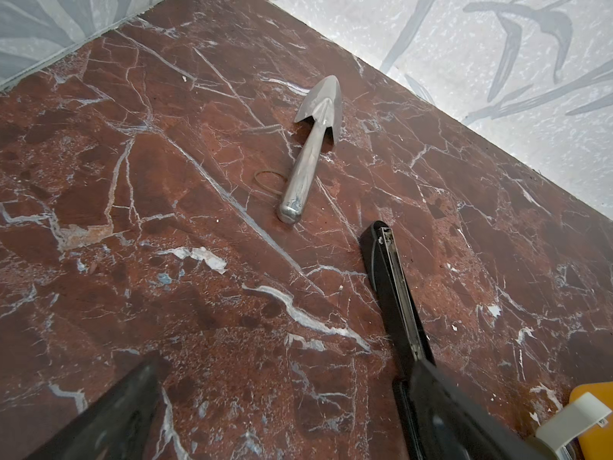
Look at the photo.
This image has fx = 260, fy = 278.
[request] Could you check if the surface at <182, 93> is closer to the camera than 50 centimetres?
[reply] yes
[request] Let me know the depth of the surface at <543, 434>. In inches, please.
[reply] approx. 9.8 inches
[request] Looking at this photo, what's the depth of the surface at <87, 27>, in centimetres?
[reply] approx. 31.6 centimetres
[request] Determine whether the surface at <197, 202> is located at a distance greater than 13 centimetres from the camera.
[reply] yes
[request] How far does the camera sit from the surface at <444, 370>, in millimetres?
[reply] approx. 266 millimetres
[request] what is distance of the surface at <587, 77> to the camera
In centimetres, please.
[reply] approx. 49.1 centimetres
